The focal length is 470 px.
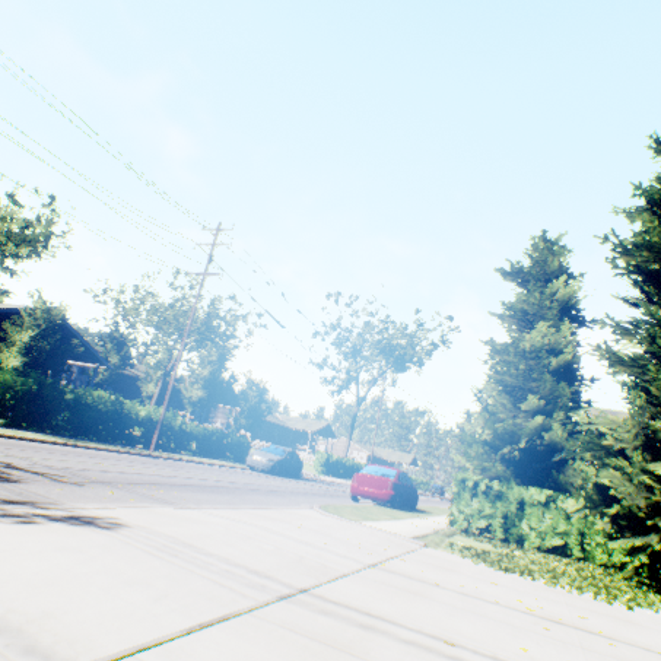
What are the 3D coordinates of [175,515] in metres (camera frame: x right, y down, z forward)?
(-2.26, 2.71, 6.77)

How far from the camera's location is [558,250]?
19283mm

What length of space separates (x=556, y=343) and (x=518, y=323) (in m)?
2.15

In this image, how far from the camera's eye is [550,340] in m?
17.6

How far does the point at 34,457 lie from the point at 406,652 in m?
10.1

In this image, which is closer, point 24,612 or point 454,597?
point 24,612

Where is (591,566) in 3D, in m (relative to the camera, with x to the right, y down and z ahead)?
(6.98, 6.36, 12.75)

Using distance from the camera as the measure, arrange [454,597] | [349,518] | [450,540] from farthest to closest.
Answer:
[450,540], [349,518], [454,597]

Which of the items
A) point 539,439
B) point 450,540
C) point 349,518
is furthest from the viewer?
point 539,439

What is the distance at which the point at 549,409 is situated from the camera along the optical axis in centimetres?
1728

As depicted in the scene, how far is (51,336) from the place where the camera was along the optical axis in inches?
910

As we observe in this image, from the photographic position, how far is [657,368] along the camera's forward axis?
11.3m

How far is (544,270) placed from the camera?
19.6 m

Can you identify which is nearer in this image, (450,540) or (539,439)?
(450,540)

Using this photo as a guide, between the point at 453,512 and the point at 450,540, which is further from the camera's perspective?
the point at 453,512

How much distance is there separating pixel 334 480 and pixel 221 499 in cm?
2931

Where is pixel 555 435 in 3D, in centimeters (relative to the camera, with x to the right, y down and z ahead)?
(783, 370, 1654)

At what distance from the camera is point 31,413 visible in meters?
18.4

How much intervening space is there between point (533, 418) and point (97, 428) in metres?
18.8

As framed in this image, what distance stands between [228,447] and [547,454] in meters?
19.8

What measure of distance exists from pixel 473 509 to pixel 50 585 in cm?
1396

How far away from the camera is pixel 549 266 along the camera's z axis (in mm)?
19328

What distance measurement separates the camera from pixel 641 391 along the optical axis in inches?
474
